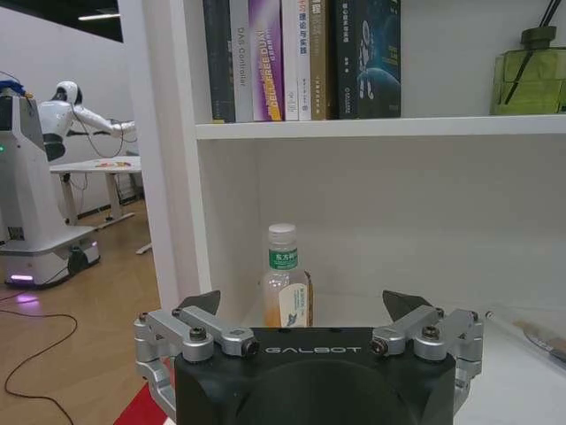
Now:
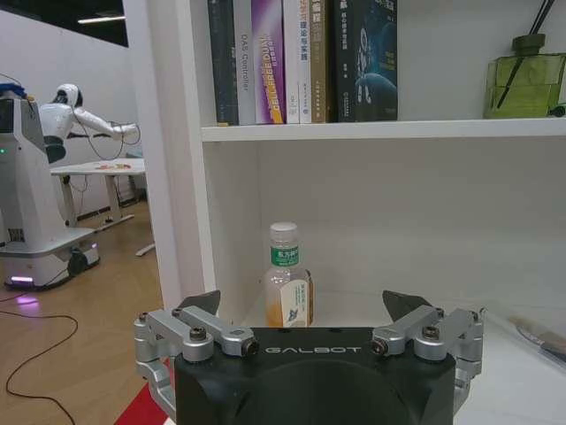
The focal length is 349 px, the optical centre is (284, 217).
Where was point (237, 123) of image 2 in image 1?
[234, 120]
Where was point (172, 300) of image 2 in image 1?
[168, 301]
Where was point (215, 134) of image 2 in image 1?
[210, 131]
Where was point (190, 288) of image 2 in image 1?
[187, 288]
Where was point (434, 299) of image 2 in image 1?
[435, 300]
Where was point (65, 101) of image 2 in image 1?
[65, 98]
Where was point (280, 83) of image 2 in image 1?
[278, 79]
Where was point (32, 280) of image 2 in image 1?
[32, 278]
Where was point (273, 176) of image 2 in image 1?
[272, 175]
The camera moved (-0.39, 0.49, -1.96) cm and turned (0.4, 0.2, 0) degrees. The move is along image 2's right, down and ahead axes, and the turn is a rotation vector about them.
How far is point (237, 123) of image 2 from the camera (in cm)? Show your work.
Match in image 1: (234, 120)
Lens distortion: small
Without the rotation = (234, 120) rotated by (-0.4, -0.2, 0) degrees = (233, 123)
Disparity in x = 233 - 237 = -4 px, too small to triangulate
Depth ≈ 51.5 cm
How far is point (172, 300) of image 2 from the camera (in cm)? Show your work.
Match in image 1: (168, 301)
Lens distortion: small
Without the rotation = (168, 301) rotated by (-0.4, -0.2, 0) degrees = (166, 304)
Disparity in x = 166 - 172 = -6 px, too small to triangulate
Depth ≈ 82.9 cm
